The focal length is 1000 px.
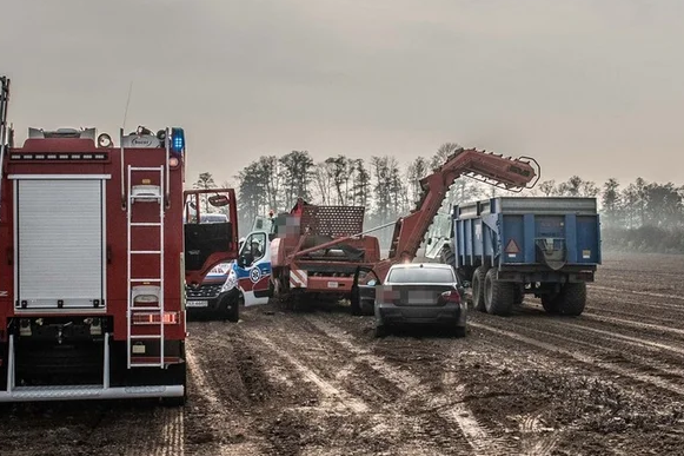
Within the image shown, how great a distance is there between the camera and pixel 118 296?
10595 millimetres

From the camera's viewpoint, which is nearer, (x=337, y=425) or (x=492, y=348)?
(x=337, y=425)

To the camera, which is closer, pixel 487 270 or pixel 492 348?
pixel 492 348

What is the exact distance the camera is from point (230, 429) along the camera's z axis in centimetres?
997

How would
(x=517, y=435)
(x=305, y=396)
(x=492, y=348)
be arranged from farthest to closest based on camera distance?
(x=492, y=348)
(x=305, y=396)
(x=517, y=435)

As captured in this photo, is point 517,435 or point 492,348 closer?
point 517,435

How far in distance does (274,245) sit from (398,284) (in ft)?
27.5

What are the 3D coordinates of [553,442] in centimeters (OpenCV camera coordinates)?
(195, 196, 918)

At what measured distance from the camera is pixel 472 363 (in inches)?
576

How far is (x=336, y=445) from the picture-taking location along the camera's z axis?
29.7 ft

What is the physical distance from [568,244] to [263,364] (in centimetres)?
1049

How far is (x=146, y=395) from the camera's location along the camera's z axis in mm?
10526

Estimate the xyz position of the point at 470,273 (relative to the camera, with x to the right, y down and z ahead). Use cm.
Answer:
(346, 123, 2680)

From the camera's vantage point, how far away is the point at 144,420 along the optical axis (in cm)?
1052

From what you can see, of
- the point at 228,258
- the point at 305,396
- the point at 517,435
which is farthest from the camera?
the point at 228,258

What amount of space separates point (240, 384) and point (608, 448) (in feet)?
18.1

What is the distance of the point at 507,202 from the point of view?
901 inches

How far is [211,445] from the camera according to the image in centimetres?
920

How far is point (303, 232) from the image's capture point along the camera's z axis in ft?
82.7

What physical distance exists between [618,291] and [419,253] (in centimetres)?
806

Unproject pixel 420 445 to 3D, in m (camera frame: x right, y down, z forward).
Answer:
(0.71, 1.96, 9.06)

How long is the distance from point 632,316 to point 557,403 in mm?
13000

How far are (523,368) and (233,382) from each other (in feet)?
13.3
